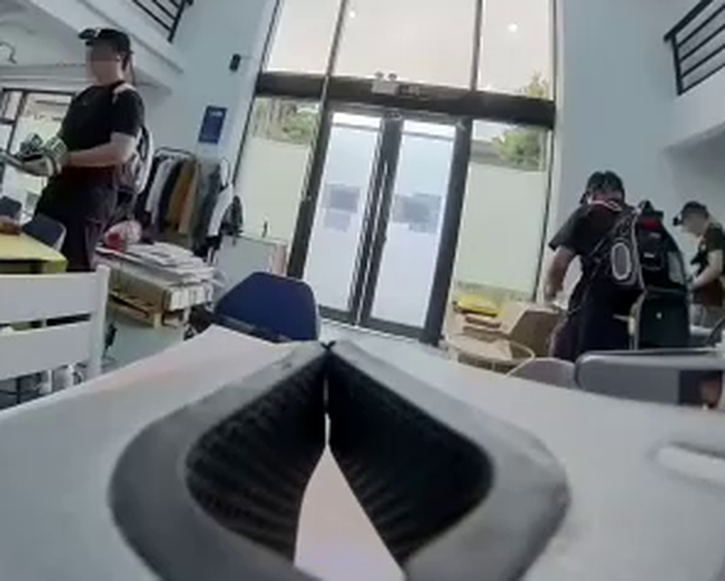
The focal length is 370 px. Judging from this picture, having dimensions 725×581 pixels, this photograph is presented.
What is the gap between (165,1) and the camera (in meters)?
3.226

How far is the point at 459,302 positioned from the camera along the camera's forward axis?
3.819 metres

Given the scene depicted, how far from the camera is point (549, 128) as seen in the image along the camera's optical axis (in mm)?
3499

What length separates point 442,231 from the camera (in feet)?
12.767

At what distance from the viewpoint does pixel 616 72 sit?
10.209ft

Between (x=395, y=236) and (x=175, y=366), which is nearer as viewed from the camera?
(x=175, y=366)

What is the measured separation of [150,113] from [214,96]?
960mm

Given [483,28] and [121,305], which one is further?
[483,28]

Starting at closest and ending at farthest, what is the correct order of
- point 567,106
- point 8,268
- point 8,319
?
point 8,319 → point 8,268 → point 567,106

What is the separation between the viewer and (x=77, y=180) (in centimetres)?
140.1

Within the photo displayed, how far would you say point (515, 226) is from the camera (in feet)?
12.442

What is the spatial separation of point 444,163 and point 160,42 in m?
3.582

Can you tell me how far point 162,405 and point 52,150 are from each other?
1.429m

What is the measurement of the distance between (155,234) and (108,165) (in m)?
2.401

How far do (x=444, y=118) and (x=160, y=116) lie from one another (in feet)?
11.482

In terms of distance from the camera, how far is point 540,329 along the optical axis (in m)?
2.931

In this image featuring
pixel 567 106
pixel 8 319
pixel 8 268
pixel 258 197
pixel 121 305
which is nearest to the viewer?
pixel 8 319

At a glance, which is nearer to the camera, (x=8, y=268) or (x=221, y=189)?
(x=8, y=268)

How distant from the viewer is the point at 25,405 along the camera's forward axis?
433mm

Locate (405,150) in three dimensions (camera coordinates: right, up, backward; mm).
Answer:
(492, 1498, -3831)

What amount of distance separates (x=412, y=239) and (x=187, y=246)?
2380 millimetres

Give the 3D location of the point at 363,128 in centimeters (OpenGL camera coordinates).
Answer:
(3.3, 179.1, -386.2)

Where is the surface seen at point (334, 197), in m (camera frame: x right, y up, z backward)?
(-0.310, 1.023, -4.027)
